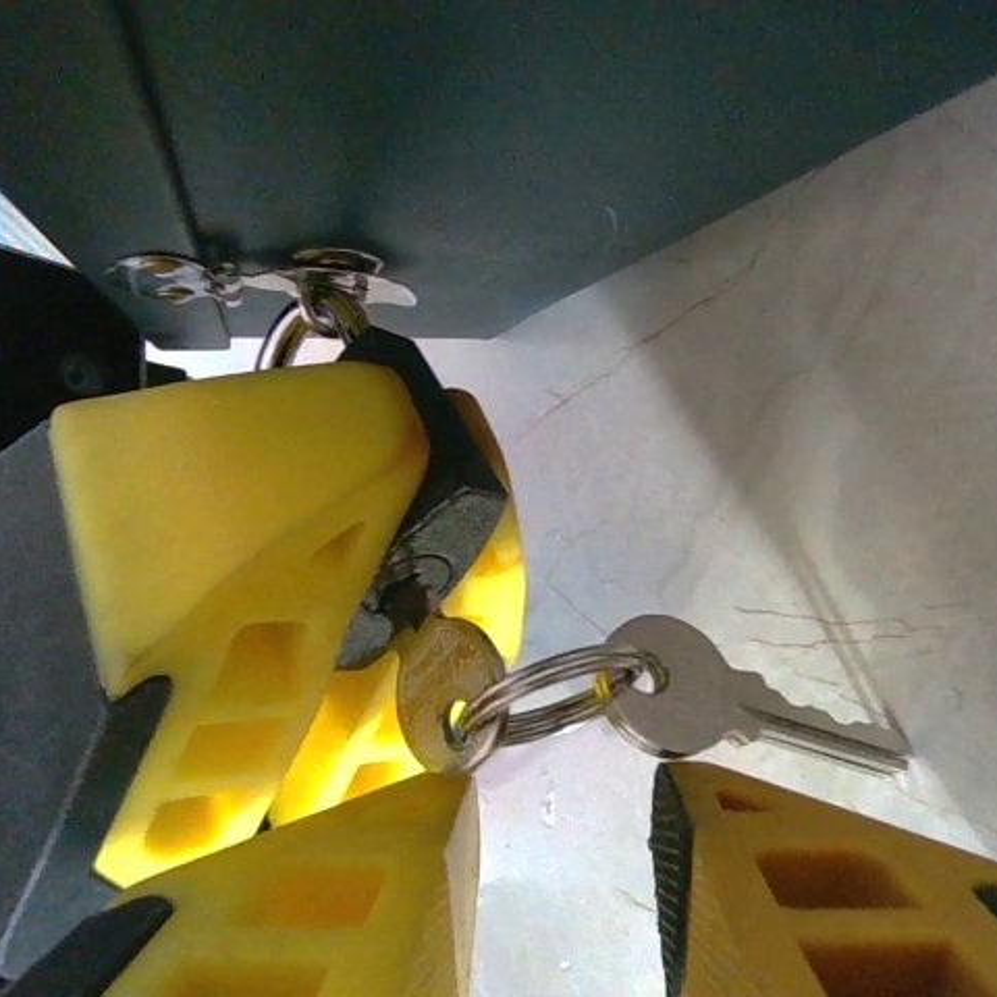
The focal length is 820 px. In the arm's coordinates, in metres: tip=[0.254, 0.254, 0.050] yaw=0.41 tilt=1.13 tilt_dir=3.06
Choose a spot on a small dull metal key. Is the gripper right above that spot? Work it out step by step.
Small dull metal key: pixel (443, 696)
Where the gripper would land: (801, 757)
Offset right in the picture ≈ -0.010 m
Offset up in the picture ≈ 0.012 m
Picture right, in the arm's axes = (cos(yaw), sin(yaw)) = (cos(0.41), sin(0.41)) = (0.917, 0.399)
Picture up, in the arm's axes = (-sin(yaw), cos(yaw)) = (-0.399, 0.917)
Move = offset right · picture right + offset up · picture up = -0.010 · (0.917, 0.399) + 0.012 · (-0.399, 0.917) = (-0.014, 0.007) m
Goal = tip + move = (0.254, 0.254) + (-0.014, 0.007) = (0.240, 0.261) m
Distance to move = √((-0.014)² + 0.007²) = 0.016 m
Lined up (within 0.02 m)? 0.016 < 0.02, so yes
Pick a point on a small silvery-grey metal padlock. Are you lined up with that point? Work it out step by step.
Small silvery-grey metal padlock: pixel (443, 495)
Where the gripper would land: (801, 757)
Offset right in the picture ≈ -0.003 m
Offset up in the picture ≈ 0.036 m
Picture right, in the arm's axes = (cos(yaw), sin(yaw)) = (cos(0.41), sin(0.41)) = (0.917, 0.399)
Picture up, in the arm's axes = (-sin(yaw), cos(yaw)) = (-0.399, 0.917)
Move = offset right · picture right + offset up · picture up = -0.003 · (0.917, 0.399) + 0.036 · (-0.399, 0.917) = (-0.017, 0.032) m
Goal = tip + move = (0.254, 0.254) + (-0.017, 0.032) = (0.237, 0.286) m
Distance to move = √((-0.017)² + 0.032²) = 0.036 m
Lined up (within 0.02 m)? 0.036 ≥ 0.02, so no
